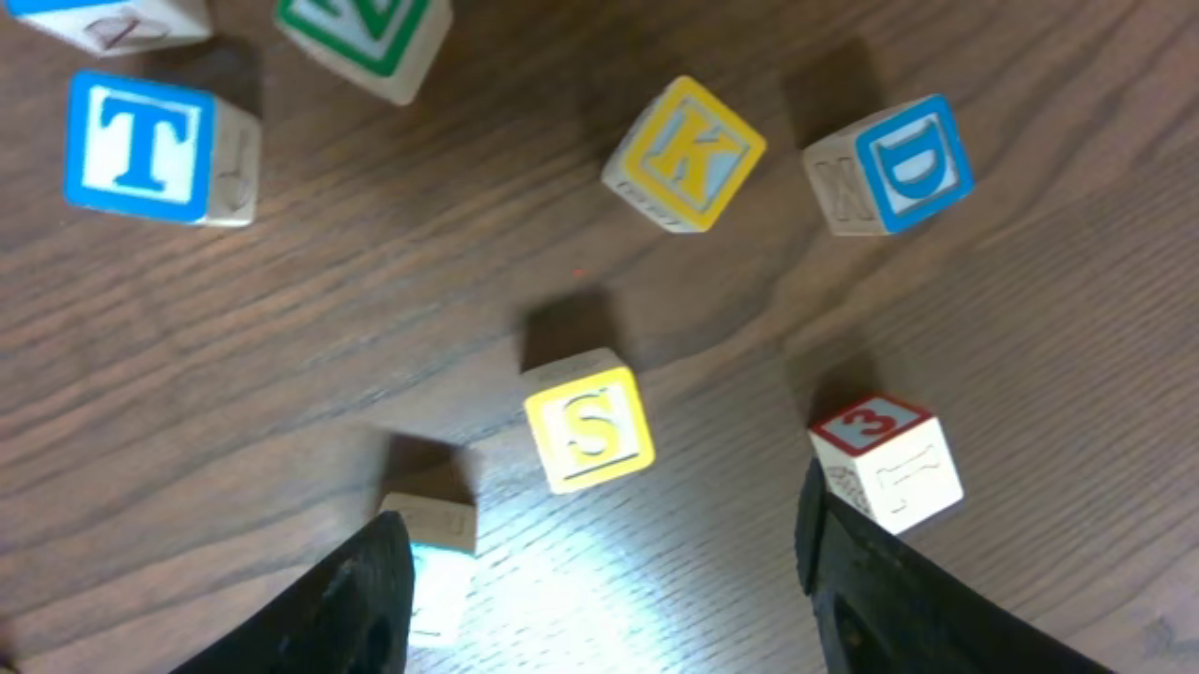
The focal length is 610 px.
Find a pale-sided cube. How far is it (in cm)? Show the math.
Location: (163, 146)
Opposite edges: (152, 217), (172, 87)
Span in pixels = √((172 - 152)² + (217 - 87)²) = 132 px
Actual span ≈ 3.0 cm
Depth = focal length × actual span / span in pixels = 610 × 3.0 / 132 = 13.9 cm
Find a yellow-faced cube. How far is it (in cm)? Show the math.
Location: (688, 152)
Opposite edges: (638, 123), (733, 195)
Span in pixels = √((733 - 638)² + (195 - 123)²) = 119 px
Actual span ≈ 3.2 cm
Depth = focal length × actual span / span in pixels = 610 × 3.2 / 119 = 16.4 cm
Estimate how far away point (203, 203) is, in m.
0.141
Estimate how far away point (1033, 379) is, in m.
0.222
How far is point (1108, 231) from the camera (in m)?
0.218
